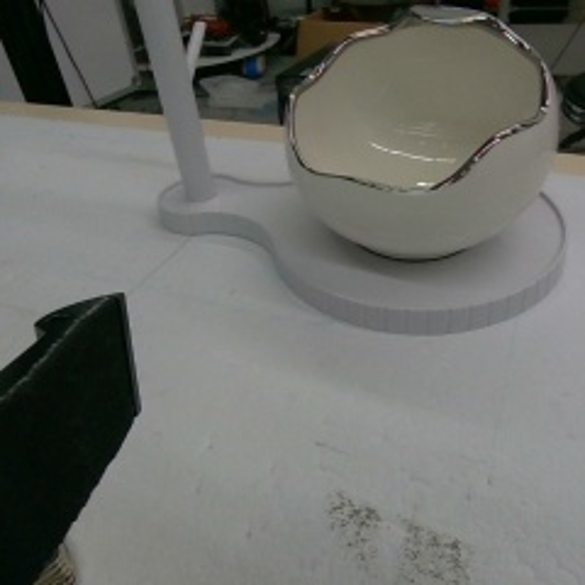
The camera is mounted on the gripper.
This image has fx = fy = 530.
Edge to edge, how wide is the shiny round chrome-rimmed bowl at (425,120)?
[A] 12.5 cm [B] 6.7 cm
A
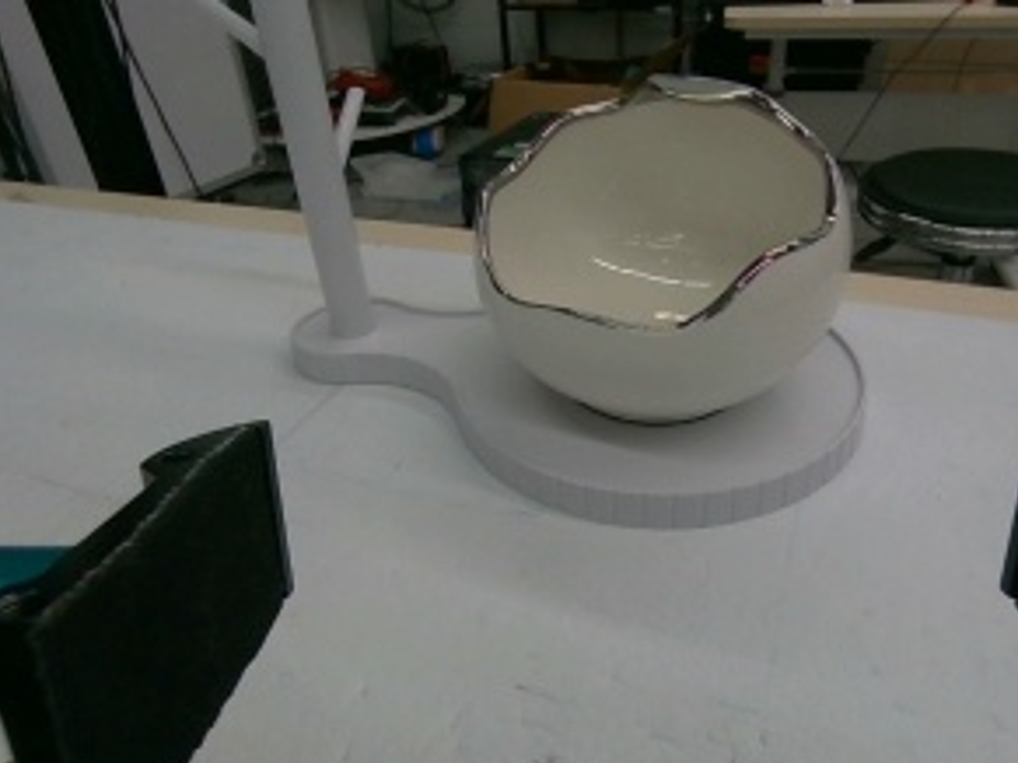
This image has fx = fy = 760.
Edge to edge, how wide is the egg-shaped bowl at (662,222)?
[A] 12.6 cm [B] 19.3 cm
A
